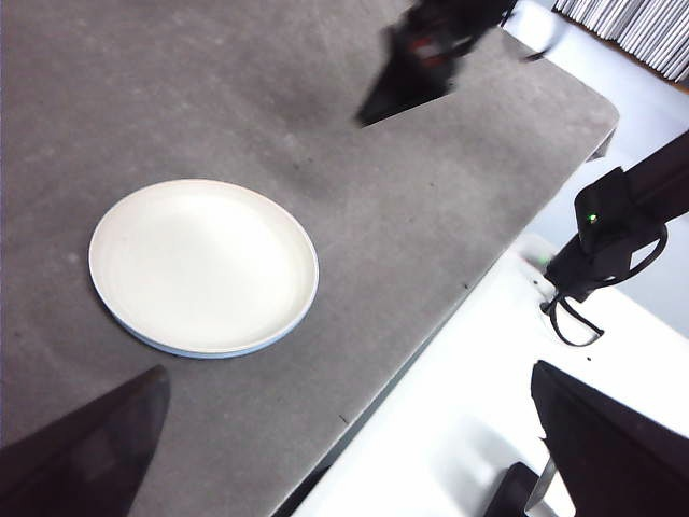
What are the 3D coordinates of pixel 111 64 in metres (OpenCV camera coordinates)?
(-0.312, -0.253, 0.637)

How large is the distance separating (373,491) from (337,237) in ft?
0.885

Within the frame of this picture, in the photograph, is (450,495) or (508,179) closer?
(450,495)

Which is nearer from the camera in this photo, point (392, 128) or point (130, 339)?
point (130, 339)

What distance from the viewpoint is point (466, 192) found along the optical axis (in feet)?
2.209

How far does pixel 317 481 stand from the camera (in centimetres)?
40.4

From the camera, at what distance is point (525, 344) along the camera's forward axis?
536mm

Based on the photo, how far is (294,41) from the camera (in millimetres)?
783

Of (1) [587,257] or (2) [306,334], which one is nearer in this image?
(2) [306,334]

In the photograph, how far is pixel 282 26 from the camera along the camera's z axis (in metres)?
0.801

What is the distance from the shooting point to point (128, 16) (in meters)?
0.708

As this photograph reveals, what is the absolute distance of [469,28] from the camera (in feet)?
1.389

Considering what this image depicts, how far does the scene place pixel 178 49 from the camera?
0.693 metres

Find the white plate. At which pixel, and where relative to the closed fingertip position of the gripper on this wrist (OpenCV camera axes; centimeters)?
(201,265), offset (-15.1, -2.3, 36.3)

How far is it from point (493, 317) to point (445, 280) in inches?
2.64

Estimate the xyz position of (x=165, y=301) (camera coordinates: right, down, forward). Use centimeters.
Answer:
(-17.3, 3.9, 45.3)

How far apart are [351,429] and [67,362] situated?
0.244m

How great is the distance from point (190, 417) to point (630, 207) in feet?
1.489
